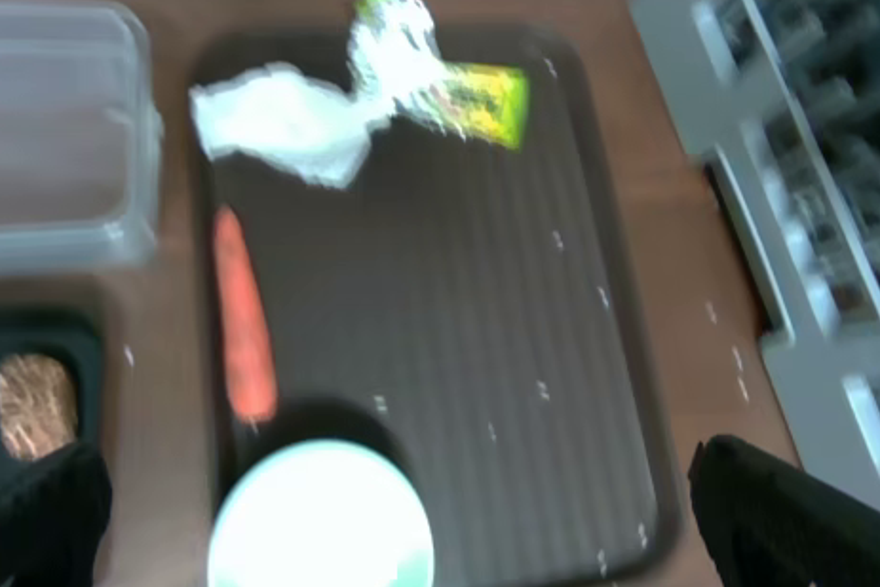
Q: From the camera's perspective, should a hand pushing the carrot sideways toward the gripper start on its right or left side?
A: left
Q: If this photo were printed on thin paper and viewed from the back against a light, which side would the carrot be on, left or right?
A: right
